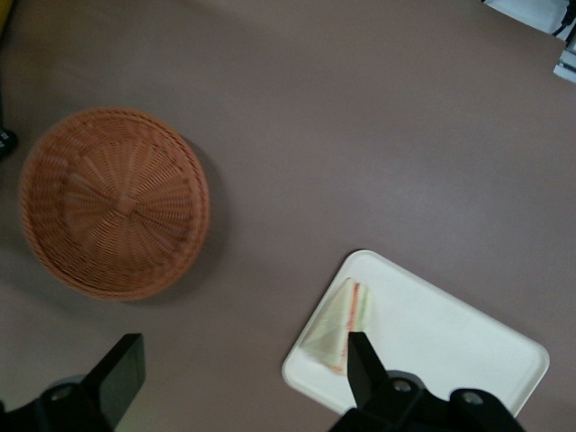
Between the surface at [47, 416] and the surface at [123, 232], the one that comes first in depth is the surface at [47, 416].
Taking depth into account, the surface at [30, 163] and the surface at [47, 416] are 56.1 cm apart.
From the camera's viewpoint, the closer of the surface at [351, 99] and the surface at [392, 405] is the surface at [392, 405].
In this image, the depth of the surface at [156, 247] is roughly 57.1 cm.
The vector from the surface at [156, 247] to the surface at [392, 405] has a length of 53.6 cm.
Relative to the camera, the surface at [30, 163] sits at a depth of 52.5 cm.
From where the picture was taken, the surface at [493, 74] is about 54.5 cm away.
